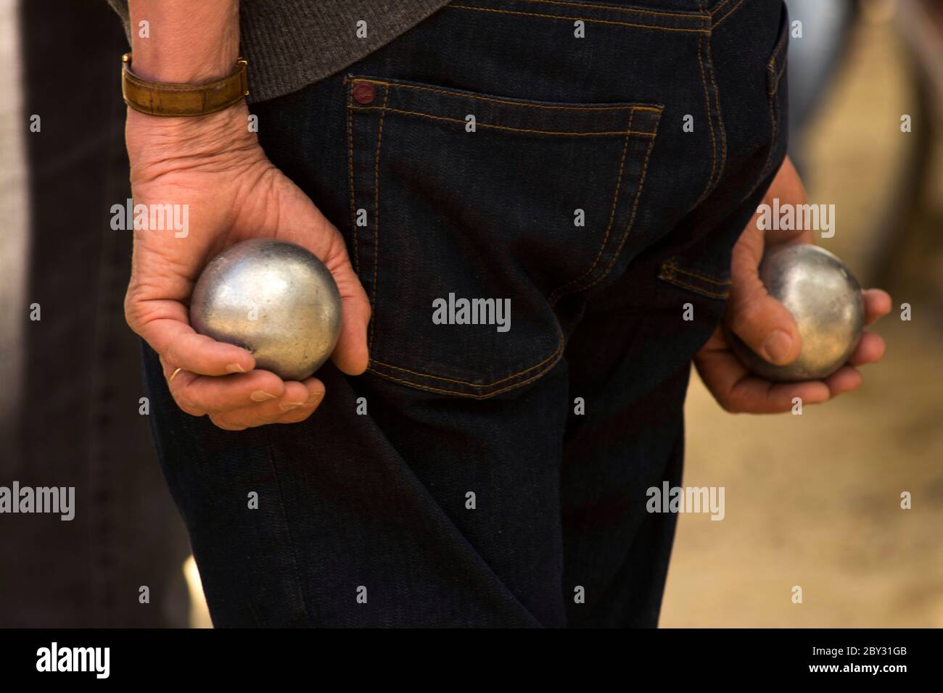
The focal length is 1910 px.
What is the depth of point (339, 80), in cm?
93.0
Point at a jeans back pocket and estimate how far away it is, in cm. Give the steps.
Location: (483, 225)
Edges: (392, 378), (553, 104)
Span in the image = √((553 − 392)² + (378 − 104)²) = 318 px
True span ≈ 15.9 cm
Depth = focal length × true span / span in the image = 1910 × 15.9 / 318 = 95.5 cm
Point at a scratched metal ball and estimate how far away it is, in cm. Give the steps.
Location: (270, 304)
Edges: (204, 269), (336, 342)
Span in the image = √((336 − 204)² + (342 − 269)²) = 151 px
True span ≈ 7.3 cm
Depth = focal length × true span / span in the image = 1910 × 7.3 / 151 = 92.3 cm
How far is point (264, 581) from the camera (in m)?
0.988
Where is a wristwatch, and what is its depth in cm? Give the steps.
Location: (183, 93)
Edges: (122, 93), (248, 91)
Span in the image = √((248 − 122)² + (93 − 91)²) = 126 px
True span ≈ 6.1 cm
Depth = focal length × true span / span in the image = 1910 × 6.1 / 126 = 92.5 cm
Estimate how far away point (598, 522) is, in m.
1.136
